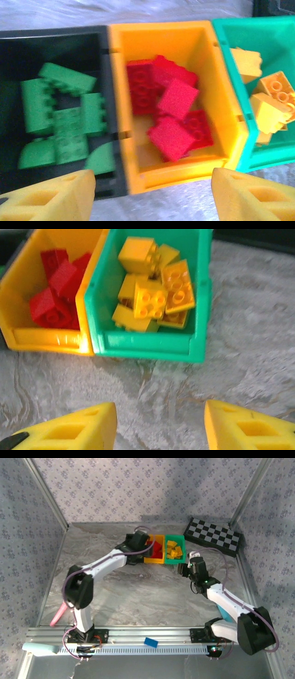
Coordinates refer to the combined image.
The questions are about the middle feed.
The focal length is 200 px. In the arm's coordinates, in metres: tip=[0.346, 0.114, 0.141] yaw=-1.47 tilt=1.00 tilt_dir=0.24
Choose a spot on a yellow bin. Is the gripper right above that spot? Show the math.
Yellow bin: pixel (44, 337)
Going straight down, the gripper lands at: (186, 434)
Offset right in the image ~ -0.153 m
Offset up in the image ~ 0.103 m
Image right, in the arm's axes = (cos(yaw), sin(yaw)) = (cos(-1.47), sin(-1.47)) = (0.101, -0.995)
Image up, in the arm's axes = (-sin(yaw), cos(yaw)) = (0.995, 0.101)
Move = offset right * image right + offset up * image up = -0.153 * (0.101, -0.995) + 0.103 * (0.995, 0.101) = (0.087, 0.163) m
Target = tip + move = (0.346, 0.114) + (0.087, 0.163) = (0.433, 0.277) m
Distance to move = sqrt(0.087**2 + 0.163**2) = 0.185 m
Lined up (within 0.02 m)? 0.185 >= 0.02, so no
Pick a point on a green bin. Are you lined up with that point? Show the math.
Green bin: pixel (148, 343)
Going straight down, the gripper lands at: (186, 434)
Offset right in the image ~ -0.028 m
Offset up in the image ~ 0.081 m
Image right, in the arm's axes = (cos(yaw), sin(yaw)) = (cos(-1.47), sin(-1.47)) = (0.101, -0.995)
Image up, in the arm's axes = (-sin(yaw), cos(yaw)) = (0.995, 0.101)
Move = offset right * image right + offset up * image up = -0.028 * (0.101, -0.995) + 0.081 * (0.995, 0.101) = (0.078, 0.036) m
Target = tip + move = (0.346, 0.114) + (0.078, 0.036) = (0.424, 0.150) m
Distance to move = sqrt(0.078**2 + 0.036**2) = 0.086 m
Lined up (within 0.02 m)? 0.086 >= 0.02, so no
